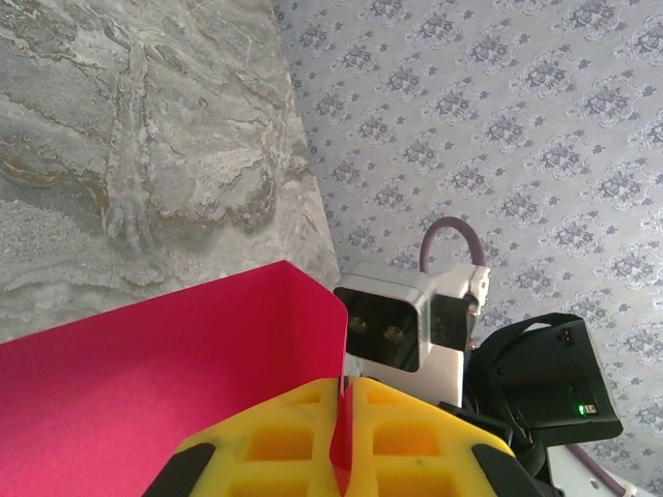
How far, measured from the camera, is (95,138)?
1.043 feet

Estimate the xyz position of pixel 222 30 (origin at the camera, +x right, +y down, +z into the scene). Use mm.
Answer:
(-141, -270, 498)

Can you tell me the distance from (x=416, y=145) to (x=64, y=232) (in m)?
0.507

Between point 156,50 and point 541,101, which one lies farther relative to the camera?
point 541,101

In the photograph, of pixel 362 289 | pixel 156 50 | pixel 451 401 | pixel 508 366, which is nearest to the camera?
pixel 362 289

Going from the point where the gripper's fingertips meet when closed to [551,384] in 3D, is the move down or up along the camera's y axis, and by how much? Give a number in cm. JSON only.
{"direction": "down", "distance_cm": 3.9}

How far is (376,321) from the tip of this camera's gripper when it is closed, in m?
0.076

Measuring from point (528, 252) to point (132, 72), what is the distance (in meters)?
0.562

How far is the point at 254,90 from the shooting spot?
1.777ft

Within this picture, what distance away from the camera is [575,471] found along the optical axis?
0.962 ft

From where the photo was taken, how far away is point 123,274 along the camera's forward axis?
0.320 meters

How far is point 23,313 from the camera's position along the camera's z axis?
253 millimetres

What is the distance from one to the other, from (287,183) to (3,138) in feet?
1.150

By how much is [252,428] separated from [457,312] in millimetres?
117

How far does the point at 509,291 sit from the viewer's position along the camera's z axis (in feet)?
2.086

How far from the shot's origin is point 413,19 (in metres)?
0.612

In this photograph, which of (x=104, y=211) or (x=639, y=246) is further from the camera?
(x=639, y=246)

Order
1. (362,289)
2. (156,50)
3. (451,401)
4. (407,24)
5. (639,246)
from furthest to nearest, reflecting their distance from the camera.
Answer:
(407,24) > (639,246) > (156,50) > (451,401) > (362,289)

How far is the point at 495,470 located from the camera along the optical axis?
5.5 cm

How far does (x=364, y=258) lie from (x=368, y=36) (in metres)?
0.363

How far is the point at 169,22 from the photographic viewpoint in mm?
414

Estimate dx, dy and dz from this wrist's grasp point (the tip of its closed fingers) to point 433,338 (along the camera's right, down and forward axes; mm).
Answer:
(40, 3, 82)

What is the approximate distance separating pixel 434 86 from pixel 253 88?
0.275 meters

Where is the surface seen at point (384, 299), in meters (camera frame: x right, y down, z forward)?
(0.019, 0.020, 0.163)

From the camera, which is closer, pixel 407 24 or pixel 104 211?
pixel 104 211

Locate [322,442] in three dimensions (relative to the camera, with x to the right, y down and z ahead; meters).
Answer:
(-0.002, 0.030, 0.063)

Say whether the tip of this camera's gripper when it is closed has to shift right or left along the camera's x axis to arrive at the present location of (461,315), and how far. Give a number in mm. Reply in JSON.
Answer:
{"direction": "right", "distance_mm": 50}
